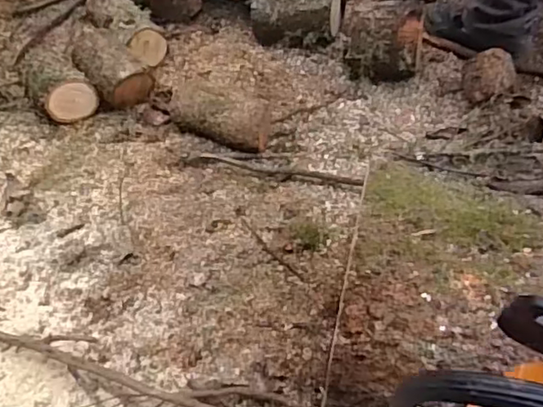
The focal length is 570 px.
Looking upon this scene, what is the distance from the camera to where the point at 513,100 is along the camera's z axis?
126.5 centimetres

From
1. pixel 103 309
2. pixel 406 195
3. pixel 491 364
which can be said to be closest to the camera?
pixel 491 364

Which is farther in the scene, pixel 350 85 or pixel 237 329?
pixel 350 85

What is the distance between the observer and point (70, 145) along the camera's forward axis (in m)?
1.372

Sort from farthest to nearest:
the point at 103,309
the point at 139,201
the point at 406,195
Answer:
the point at 139,201 → the point at 103,309 → the point at 406,195

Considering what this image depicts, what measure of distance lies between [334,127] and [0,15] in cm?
118.7

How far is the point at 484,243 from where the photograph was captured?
0.677 meters

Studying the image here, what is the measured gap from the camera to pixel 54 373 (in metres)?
0.947

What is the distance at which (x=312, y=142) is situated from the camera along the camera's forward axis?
1282 millimetres

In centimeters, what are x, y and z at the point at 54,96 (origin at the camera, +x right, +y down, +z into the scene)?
(-51.4, -25.3, 135.8)

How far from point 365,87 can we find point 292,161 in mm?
310

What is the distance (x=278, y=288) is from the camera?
1.012 m

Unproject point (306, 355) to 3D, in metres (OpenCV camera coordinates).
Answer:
(0.056, 0.246, 0.931)

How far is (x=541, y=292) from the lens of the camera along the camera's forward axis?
0.638 m

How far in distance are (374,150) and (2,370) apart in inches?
33.28

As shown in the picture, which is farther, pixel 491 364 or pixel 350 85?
pixel 350 85

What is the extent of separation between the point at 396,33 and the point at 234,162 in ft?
1.564

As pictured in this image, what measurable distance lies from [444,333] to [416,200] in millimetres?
169

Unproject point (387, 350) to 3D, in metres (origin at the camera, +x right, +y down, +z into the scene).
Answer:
(0.130, 0.165, 0.644)

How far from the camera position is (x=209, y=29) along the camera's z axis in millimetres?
1683

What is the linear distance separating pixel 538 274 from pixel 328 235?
1.562ft

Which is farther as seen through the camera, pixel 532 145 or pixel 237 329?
pixel 532 145

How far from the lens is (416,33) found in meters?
1.312
